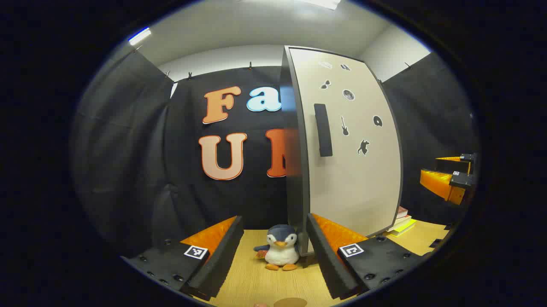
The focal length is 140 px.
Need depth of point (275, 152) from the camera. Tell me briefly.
Approximately 0.779 m.

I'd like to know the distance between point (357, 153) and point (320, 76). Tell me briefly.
Straight line: 0.308 m.

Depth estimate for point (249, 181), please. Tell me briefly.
Depth: 0.777 m.

